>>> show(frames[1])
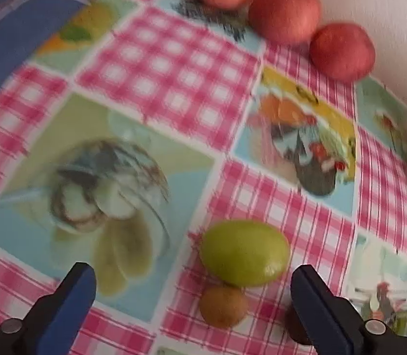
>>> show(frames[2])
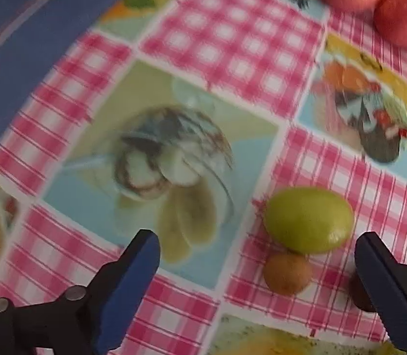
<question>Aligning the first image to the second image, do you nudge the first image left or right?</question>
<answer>right</answer>
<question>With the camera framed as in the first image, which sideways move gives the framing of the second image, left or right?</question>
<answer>left</answer>
